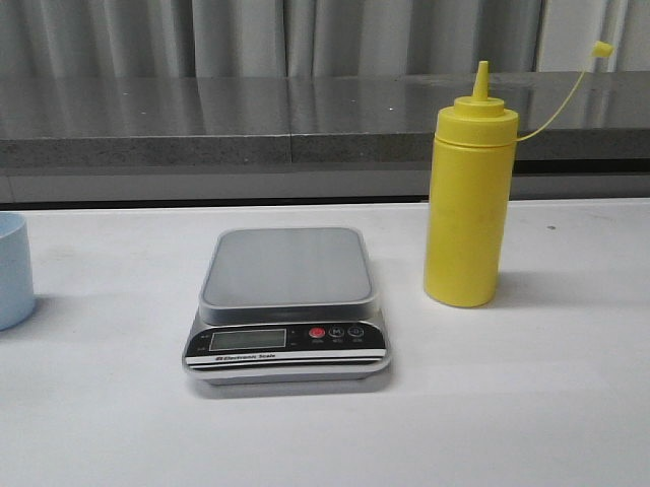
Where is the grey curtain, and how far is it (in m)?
(40, 39), 1.267 m
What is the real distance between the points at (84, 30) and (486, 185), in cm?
118.2
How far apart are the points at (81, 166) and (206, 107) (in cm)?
64.3
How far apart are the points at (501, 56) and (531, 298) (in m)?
1.021
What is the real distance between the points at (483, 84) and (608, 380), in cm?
23.4
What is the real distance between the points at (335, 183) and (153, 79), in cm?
82.8
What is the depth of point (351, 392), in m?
0.340
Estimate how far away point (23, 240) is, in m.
0.399
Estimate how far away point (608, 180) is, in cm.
67.1
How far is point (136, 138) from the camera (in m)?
0.626
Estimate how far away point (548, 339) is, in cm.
38.8
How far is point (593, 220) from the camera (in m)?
0.594
